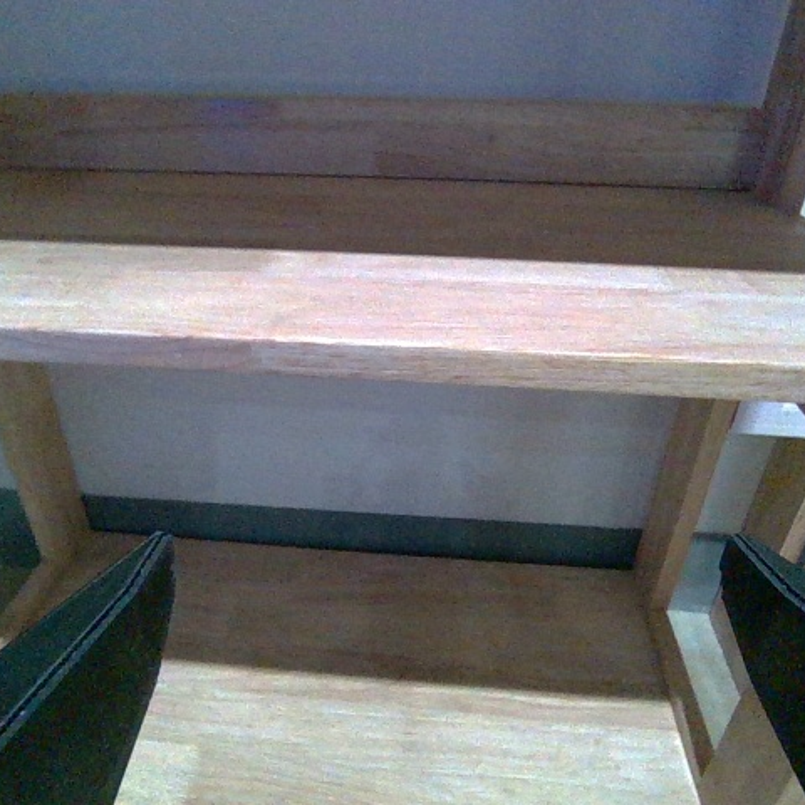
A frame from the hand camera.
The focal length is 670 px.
<question>Tell me the sideways offset of the shelf plank seen at (389, 311) relative to the end effector.</question>
<answer>Left by 0.8 cm.</answer>
<question>Let me know the depth of the shelf plank seen at (389, 311).</question>
<answer>Approx. 29.9 cm.</answer>
